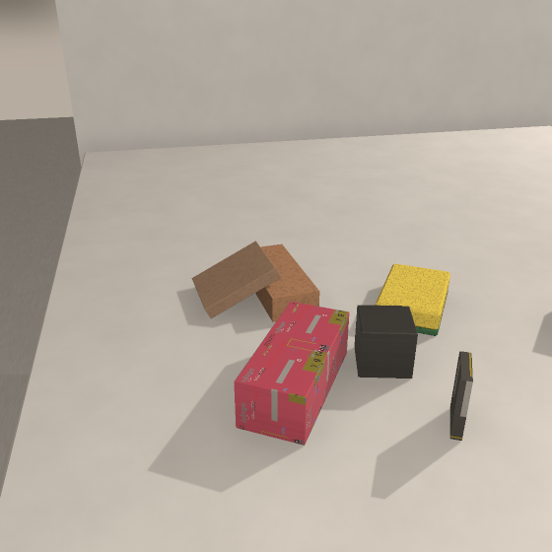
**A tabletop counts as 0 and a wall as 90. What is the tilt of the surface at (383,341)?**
90 deg

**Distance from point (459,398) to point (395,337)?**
3.1 in

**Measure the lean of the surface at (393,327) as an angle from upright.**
89 deg

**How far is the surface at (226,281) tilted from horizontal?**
25 deg

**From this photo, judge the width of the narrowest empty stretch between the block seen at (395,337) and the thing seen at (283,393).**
0.3 in

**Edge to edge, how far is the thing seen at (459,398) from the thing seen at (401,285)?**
4.0 in

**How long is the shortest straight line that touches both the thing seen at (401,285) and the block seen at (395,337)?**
1.2 in

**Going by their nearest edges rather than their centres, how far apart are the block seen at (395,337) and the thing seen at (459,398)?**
1.7 in

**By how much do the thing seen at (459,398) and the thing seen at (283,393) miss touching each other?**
3.6 in

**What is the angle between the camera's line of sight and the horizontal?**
27 deg

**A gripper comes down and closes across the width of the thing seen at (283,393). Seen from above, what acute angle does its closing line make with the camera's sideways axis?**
20 deg

